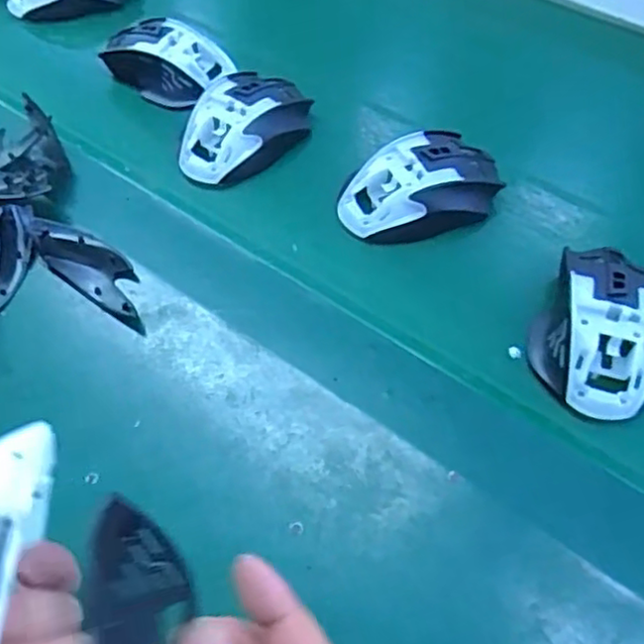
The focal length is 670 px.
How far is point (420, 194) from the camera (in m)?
0.45
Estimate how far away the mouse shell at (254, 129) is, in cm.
49.5
